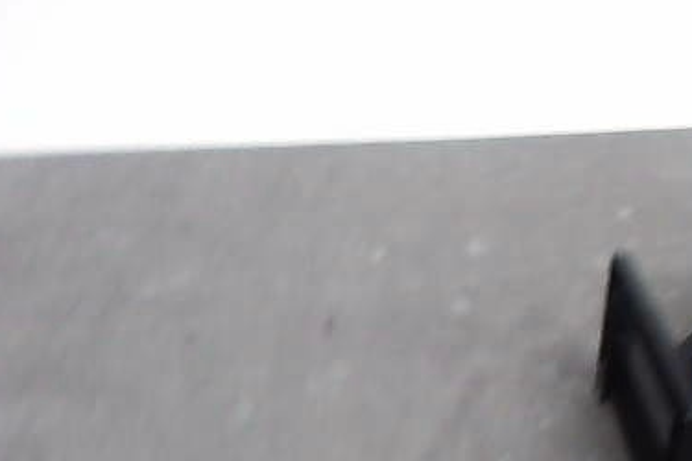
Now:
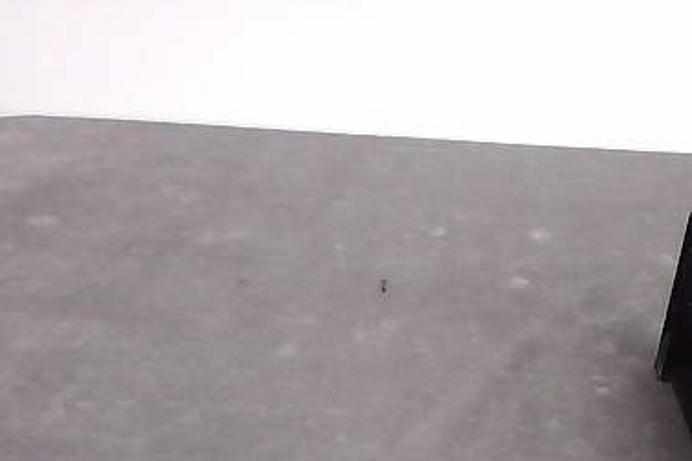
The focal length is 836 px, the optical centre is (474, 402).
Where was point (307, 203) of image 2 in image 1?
[245, 235]
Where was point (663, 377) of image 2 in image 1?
[603, 403]
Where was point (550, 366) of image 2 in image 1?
[497, 399]
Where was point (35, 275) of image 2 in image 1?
out of view
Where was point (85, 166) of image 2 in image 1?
[17, 215]
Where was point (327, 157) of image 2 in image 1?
[260, 177]
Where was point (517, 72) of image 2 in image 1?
[440, 70]
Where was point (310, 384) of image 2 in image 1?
[270, 447]
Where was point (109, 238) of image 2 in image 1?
[53, 300]
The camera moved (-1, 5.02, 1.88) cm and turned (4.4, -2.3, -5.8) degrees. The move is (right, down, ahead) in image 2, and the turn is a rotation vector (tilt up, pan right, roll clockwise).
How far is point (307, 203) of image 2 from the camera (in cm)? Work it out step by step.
In image 1: (245, 235)
Lens distortion: small
With the camera's turn undone = (245, 235) rotated by (-4.4, 2.3, 5.8) degrees = (298, 282)
Disparity in y = 282 − 203 = 79 px
Pixels from centre = 282 − 402 = -120 px
Depth = (focal length × move down − pixels from centre × move ahead) ÷ disparity = (836 × 5.02 − (-120) × 1.88) ÷ 79 = (4196.72 − (-225.6)) ÷ 79 = 4422.32 ÷ 79 = 56.0 cm
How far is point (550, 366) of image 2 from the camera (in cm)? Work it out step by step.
In image 1: (497, 399)
Lens distortion: small
With the camera's turn undone = (497, 399) rotated by (-4.4, 2.3, 5.8) degrees = (528, 467)
Disparity in y = 467 − 366 = 101 px
Pixels from centre = 467 − 402 = 65 px
Depth = (focal length × move down − pixels from centre × move ahead) ÷ disparity = (836 × 5.02 − 65 × 1.88) ÷ 101 = (4196.72 − 122.2) ÷ 101 = 4074.52 ÷ 101 = 40.3 cm
